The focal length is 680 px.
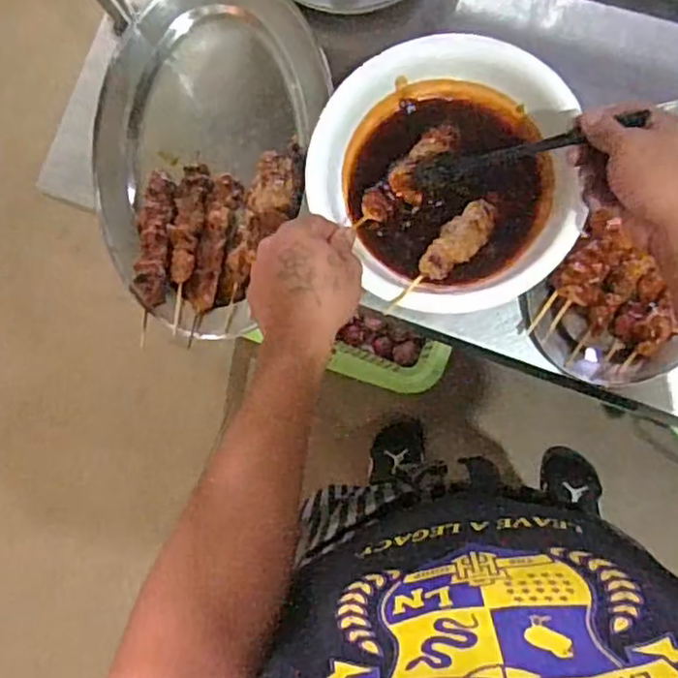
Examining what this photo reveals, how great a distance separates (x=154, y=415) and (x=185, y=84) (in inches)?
34.34

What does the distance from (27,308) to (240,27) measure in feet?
3.459

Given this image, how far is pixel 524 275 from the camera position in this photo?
0.591 metres

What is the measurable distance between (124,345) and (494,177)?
1068 millimetres

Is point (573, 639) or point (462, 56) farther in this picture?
point (462, 56)

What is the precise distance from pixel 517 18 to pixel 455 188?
8.32 inches

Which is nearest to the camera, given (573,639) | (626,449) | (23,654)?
(573,639)

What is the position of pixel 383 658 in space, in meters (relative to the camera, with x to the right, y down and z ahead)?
(0.019, 0.141, 0.299)

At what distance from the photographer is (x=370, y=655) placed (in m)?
0.302

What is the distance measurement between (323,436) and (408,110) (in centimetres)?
83.0

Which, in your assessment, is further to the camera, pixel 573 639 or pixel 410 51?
pixel 410 51

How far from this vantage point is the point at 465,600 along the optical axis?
12.86 inches

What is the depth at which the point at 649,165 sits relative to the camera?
0.468 m

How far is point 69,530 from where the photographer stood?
1.500 m

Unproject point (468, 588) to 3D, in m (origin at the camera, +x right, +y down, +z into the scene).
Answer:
(0.064, 0.124, 0.336)

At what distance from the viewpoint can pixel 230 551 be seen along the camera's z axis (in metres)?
0.405

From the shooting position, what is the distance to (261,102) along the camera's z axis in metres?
0.743

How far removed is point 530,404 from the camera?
137.5 cm

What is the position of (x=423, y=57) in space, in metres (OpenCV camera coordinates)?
(0.080, -0.264, 0.635)

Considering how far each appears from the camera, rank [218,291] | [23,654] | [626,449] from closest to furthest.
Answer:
1. [218,291]
2. [626,449]
3. [23,654]

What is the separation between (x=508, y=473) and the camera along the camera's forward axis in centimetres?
136.5

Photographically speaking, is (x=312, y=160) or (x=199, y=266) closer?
(x=312, y=160)

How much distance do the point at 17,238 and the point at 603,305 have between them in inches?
54.71
